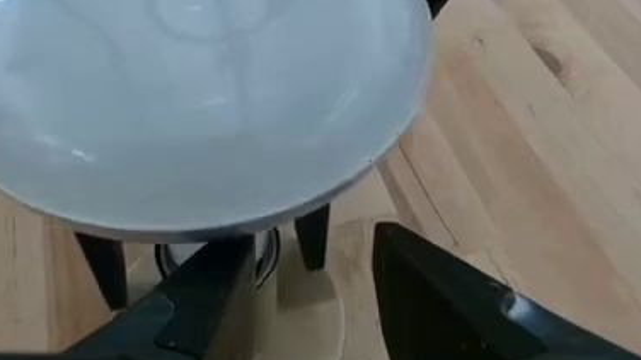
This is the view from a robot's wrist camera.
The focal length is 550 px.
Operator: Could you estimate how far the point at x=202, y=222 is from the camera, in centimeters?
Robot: I'd say 8.7 cm.
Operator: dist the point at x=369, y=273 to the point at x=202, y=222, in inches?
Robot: roughly 7.2 in
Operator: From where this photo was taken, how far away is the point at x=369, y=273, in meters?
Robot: Close to 0.261 m.
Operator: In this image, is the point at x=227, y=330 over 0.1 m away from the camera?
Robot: no
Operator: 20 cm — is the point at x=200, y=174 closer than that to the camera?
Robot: yes
